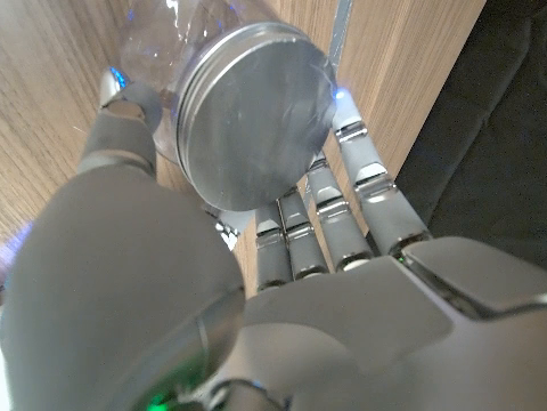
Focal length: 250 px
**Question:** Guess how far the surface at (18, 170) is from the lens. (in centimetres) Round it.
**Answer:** Somewhere near 15 centimetres.

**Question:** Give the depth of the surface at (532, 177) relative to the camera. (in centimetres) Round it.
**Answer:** The camera is 36 centimetres from the surface at (532, 177).

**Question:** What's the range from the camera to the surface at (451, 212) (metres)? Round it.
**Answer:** Close to 0.47 metres.

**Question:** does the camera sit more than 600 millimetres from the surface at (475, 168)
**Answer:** no

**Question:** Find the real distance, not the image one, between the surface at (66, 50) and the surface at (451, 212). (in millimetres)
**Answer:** Straight line: 553 millimetres.

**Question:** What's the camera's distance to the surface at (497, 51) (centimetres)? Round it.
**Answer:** It's 34 centimetres away.

